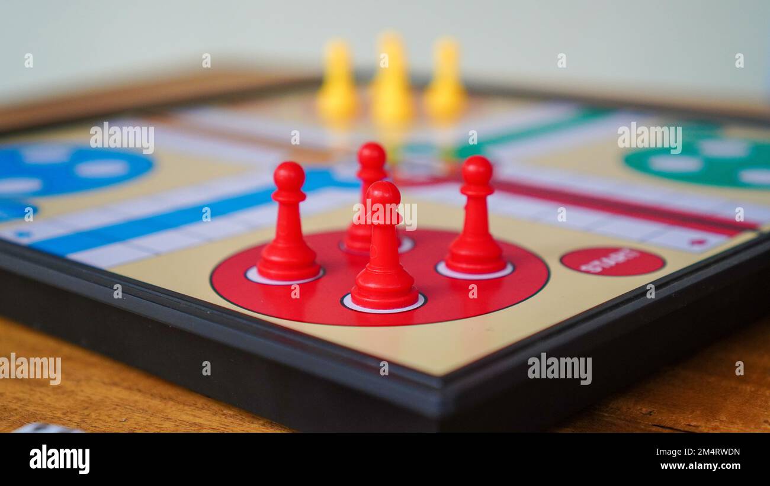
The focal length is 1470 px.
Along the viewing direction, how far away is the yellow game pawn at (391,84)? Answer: about 42.7 cm
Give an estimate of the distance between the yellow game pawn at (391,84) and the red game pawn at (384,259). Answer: about 17.6 cm
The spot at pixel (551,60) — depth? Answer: about 59.3 cm
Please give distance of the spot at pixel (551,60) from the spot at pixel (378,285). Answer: about 35.2 cm
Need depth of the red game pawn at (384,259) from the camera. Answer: about 25.8 cm
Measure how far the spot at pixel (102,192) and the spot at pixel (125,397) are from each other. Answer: about 8.3 cm
